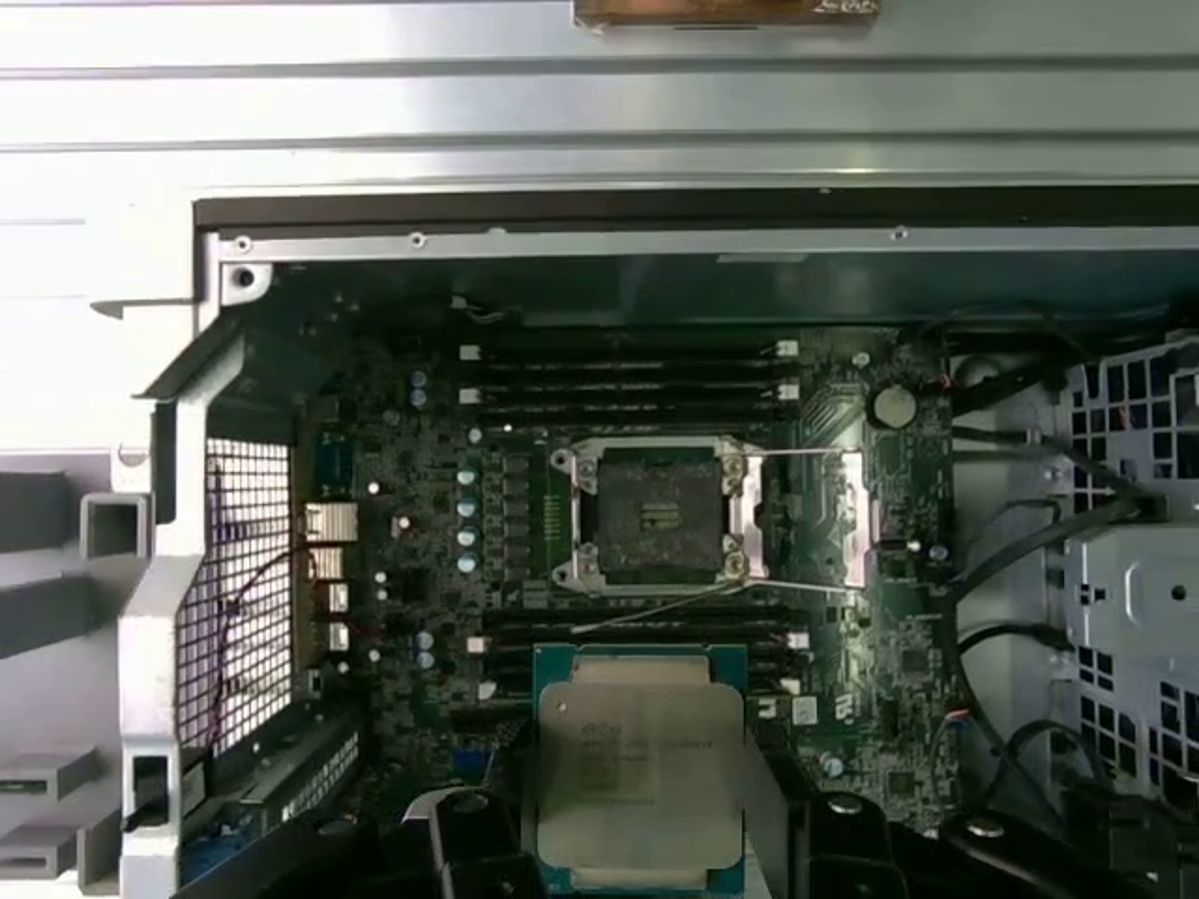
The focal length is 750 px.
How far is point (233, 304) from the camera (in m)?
0.213
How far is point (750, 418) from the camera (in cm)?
35.6
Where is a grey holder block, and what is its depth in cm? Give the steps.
Location: (30, 776)
Opposite edges: (48, 754), (51, 803)
Apparent size = √((51 − 48)² + (803 − 754)²) = 49 px
Real size ≈ 2.3 cm
Distance from the camera = focal length × real size ÷ apparent size = 750 × 2.3 ÷ 49 = 35.2 cm
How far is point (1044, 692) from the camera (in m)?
0.369
